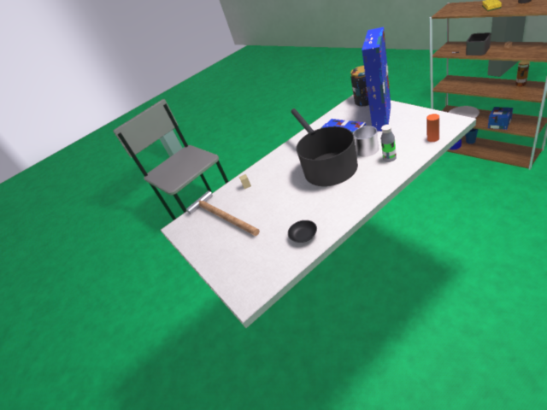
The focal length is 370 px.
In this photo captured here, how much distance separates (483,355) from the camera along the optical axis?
1564 millimetres

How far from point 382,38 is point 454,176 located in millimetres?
1442

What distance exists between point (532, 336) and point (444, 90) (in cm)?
151.0

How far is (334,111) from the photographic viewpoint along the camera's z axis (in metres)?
1.615

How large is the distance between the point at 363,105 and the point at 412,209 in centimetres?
98.2

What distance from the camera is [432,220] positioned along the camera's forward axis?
2179 mm

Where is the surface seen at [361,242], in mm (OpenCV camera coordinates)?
(531, 225, 2215)

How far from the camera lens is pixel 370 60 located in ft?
4.014

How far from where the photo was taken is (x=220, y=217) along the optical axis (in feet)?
4.177

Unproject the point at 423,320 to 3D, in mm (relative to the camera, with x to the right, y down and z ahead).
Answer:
(718, 554, 1750)

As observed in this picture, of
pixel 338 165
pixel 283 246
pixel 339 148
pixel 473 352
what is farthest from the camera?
pixel 473 352

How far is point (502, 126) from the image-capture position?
7.318ft

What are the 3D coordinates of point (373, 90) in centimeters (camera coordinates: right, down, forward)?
(35.2, -40.6, 129.3)

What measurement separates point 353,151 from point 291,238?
36.7 centimetres

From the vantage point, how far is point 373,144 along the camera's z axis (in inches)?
50.34

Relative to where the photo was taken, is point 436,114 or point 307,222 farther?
point 436,114

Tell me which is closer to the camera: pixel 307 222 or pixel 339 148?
pixel 307 222

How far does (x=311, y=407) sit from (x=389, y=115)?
4.227 feet

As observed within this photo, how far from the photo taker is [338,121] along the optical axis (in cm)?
144.9

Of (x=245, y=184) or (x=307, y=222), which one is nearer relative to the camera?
(x=307, y=222)

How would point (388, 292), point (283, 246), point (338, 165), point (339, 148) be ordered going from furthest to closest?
point (388, 292)
point (339, 148)
point (338, 165)
point (283, 246)

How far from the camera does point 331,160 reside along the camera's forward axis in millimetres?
1174

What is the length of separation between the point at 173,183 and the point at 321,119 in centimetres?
124.8
